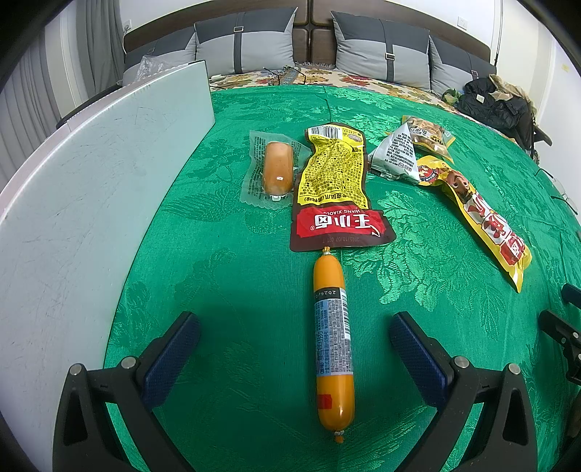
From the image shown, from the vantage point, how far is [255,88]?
1.291ft

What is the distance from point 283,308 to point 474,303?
0.130 meters

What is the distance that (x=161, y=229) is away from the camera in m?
0.154

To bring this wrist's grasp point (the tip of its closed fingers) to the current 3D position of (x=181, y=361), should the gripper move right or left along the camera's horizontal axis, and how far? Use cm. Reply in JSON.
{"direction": "left", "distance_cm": 5.0}

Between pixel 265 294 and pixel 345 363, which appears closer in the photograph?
pixel 345 363

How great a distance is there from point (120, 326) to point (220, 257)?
0.085 meters

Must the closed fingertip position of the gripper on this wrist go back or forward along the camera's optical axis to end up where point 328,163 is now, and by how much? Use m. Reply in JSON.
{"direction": "forward", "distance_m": 0.044}

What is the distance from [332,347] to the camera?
92mm

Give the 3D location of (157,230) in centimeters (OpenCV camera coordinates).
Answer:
(-10.7, -1.5, 15.4)

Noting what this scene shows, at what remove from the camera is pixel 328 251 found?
5.35 inches

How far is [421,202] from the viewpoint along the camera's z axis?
0.171m

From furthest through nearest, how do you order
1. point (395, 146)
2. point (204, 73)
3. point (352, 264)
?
point (204, 73)
point (395, 146)
point (352, 264)

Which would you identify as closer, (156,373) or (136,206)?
(156,373)

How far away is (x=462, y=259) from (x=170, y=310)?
206 millimetres

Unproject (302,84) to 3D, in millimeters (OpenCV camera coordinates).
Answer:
(36, -623, 677)

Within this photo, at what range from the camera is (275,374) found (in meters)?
0.098

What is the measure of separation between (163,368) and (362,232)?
129mm

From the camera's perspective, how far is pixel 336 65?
0.888 m

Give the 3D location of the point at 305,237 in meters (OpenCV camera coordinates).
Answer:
(0.008, -0.008, 0.143)

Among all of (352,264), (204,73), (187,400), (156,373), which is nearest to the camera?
(156,373)

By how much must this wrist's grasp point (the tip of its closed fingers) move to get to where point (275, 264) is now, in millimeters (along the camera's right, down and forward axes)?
(-10, -26, 5)

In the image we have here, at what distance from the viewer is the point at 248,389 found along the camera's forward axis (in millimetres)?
93

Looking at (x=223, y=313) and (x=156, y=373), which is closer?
(x=156, y=373)

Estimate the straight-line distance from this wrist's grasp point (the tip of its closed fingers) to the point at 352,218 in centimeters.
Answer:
6.8

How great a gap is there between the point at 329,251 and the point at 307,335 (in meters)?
0.053

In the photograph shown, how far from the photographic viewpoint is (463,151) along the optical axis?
24.8cm

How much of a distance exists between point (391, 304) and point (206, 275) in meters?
0.112
